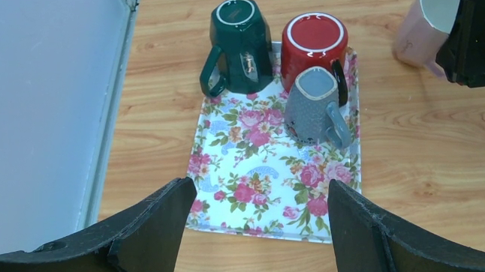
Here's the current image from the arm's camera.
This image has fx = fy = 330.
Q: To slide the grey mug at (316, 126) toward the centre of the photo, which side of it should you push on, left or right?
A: Right
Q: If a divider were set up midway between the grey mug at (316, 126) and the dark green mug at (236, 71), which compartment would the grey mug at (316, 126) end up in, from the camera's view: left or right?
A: Right
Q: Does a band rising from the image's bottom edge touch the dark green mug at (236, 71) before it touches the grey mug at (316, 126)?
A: No
